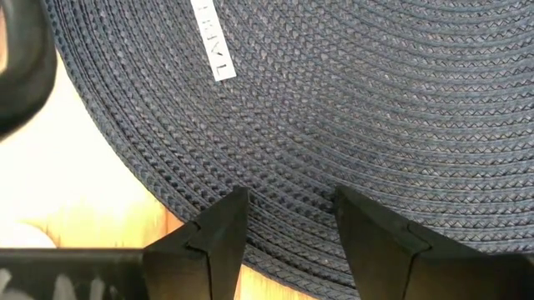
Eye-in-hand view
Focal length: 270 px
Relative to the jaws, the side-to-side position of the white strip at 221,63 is 3.1 cm to the left.
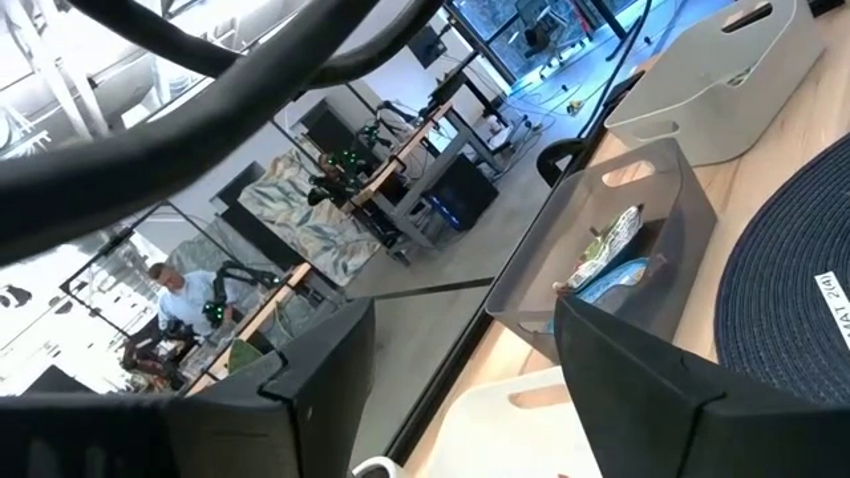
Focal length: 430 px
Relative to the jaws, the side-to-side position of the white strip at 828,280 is 24.2 cm to the right.
